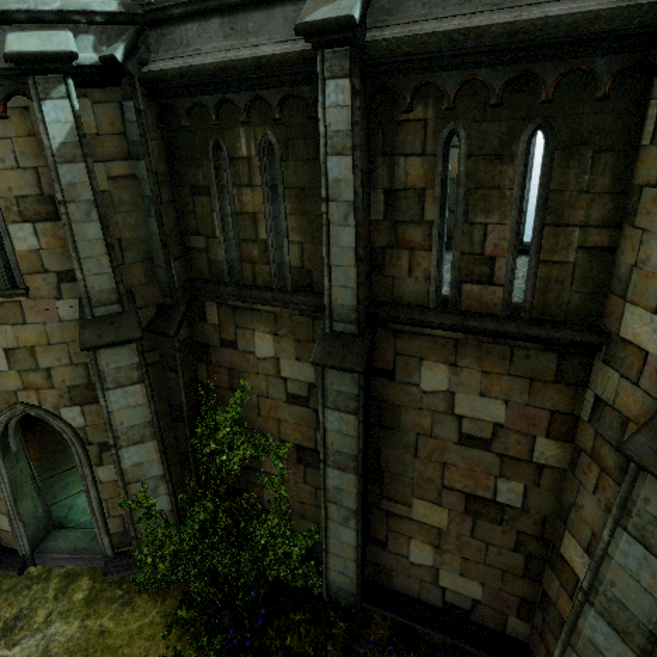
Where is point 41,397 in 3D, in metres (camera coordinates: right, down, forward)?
(-5.41, 1.29, 8.24)

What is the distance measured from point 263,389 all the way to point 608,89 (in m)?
6.79

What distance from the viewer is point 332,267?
665cm

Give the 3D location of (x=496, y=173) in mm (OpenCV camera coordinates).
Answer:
(2095, -1965, 5661)

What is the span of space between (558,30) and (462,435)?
545 cm

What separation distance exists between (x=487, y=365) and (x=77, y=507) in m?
10.5

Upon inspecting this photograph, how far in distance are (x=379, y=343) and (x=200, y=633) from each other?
232 inches

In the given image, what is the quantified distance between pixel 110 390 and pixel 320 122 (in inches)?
229

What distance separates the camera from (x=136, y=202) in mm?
7511

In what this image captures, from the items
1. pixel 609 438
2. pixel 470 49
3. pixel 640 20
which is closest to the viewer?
pixel 640 20

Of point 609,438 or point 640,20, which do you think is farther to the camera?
point 609,438

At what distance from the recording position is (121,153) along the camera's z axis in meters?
7.10

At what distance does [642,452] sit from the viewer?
476 centimetres

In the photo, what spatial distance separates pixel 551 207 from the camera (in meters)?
5.60

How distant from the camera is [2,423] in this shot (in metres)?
8.46

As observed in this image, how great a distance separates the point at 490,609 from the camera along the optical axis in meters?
8.19

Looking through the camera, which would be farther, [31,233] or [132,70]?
[31,233]

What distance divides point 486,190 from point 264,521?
311 inches

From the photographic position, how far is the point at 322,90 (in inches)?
219

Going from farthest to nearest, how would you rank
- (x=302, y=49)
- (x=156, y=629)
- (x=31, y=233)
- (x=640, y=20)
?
(x=156, y=629) > (x=31, y=233) > (x=302, y=49) > (x=640, y=20)

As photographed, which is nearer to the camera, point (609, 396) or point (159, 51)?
point (609, 396)

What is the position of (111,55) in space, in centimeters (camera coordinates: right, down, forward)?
(-316, -398, 613)

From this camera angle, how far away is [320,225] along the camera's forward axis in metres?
6.91
